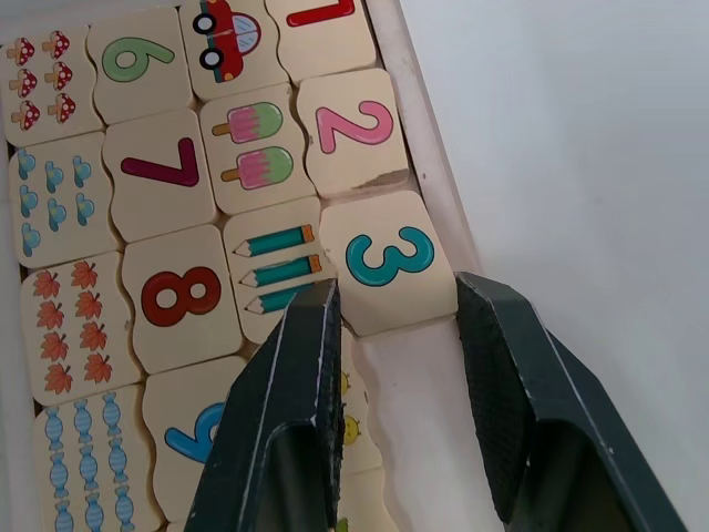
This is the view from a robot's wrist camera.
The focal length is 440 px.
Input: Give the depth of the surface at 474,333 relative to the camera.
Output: 90 millimeters.
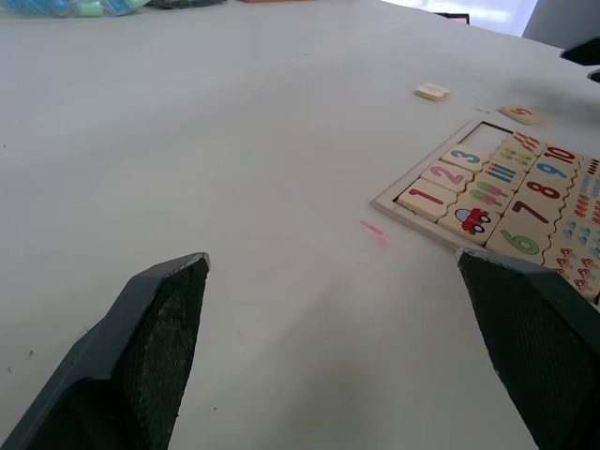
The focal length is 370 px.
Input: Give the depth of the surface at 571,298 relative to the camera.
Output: 68 millimeters.
